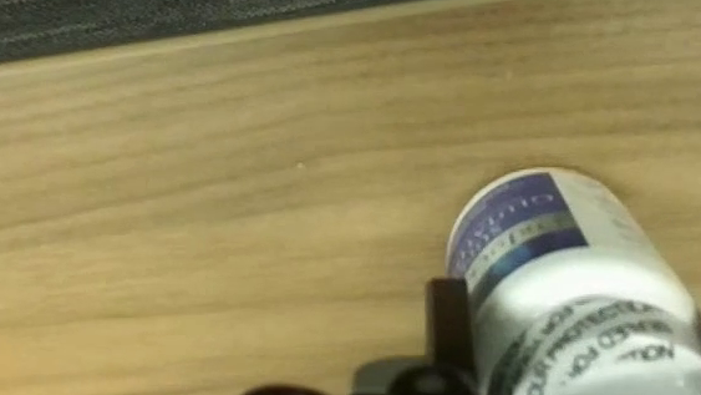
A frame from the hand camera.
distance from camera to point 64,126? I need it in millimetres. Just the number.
221
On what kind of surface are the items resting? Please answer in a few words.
A light brown, wood-grained surface
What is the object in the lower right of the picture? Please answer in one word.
Bottle
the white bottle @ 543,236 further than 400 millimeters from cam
no
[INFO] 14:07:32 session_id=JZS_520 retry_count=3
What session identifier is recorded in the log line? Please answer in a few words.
JZS_520
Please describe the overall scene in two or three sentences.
A white bottle with a purple, grey and blue label lies at the lower right on a light brown, wood-grained surface, with printed text about protection on the wrap near its end. Dark, blurry parts, possibly belonging to a gripper, are visible along the bottom edge. A dark grey, textured strip runs along the upper left edge.
